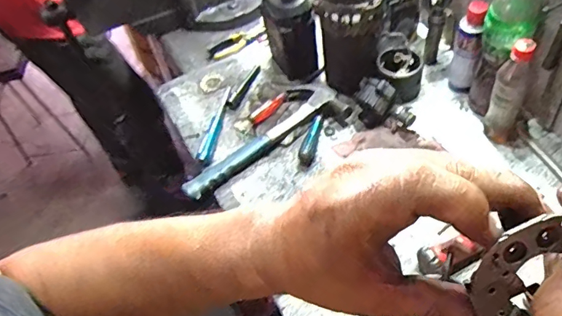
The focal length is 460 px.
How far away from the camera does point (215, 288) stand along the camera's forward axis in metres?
0.303

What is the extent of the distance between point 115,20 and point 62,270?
922 millimetres

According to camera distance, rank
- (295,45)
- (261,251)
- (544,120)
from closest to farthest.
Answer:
(261,251) < (544,120) < (295,45)

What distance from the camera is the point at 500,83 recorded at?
0.728 m

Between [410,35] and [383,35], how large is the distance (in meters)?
0.106

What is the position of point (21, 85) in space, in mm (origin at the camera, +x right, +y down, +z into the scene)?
(-1042, -281, 2079)

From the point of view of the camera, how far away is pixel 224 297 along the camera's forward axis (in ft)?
1.007

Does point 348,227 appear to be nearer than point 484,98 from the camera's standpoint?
Yes

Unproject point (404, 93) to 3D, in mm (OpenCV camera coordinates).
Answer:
(239, -122, 874)

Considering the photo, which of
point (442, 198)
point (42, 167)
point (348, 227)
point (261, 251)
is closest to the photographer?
point (442, 198)

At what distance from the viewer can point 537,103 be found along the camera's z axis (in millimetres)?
798

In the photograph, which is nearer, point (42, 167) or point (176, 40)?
point (176, 40)

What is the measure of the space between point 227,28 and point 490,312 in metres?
1.044

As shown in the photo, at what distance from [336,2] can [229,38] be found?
15.19 inches

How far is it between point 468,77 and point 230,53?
52.2 centimetres

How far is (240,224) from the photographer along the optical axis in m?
0.290

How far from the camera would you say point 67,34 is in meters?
1.348

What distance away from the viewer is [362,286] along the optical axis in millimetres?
229

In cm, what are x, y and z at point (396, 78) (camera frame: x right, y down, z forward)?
(22.2, -14.8, 87.1)

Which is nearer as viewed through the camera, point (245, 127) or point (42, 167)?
point (245, 127)

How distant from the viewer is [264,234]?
10.79 inches

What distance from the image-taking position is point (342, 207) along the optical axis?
208 millimetres

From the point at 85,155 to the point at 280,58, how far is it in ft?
4.084
